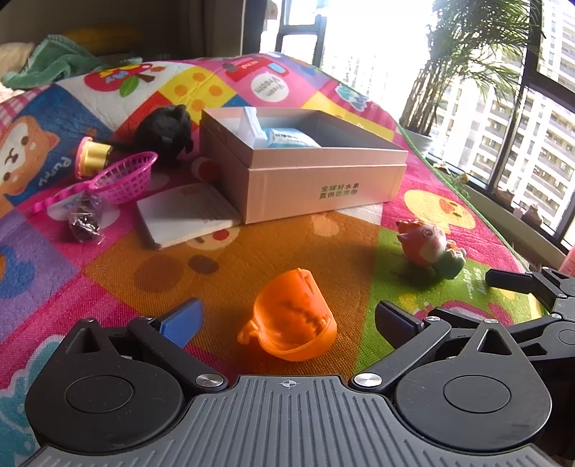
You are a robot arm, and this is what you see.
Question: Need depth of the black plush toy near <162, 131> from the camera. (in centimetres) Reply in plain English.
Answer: The depth of the black plush toy near <162, 131> is 28.6 centimetres.

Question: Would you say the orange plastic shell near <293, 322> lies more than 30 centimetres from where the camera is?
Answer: Nope

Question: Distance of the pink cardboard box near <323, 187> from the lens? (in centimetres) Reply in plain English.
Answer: From the lens, the pink cardboard box near <323, 187> is about 25.0 centimetres away.

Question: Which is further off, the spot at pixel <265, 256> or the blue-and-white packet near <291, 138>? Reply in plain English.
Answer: As for the spot at pixel <265, 256> and the blue-and-white packet near <291, 138>, the farther away is the blue-and-white packet near <291, 138>.

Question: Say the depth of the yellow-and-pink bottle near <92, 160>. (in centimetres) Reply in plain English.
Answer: The estimated depth of the yellow-and-pink bottle near <92, 160> from the camera is 25.3 centimetres.

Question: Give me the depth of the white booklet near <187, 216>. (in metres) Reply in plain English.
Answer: The white booklet near <187, 216> sits 0.225 metres from the camera.

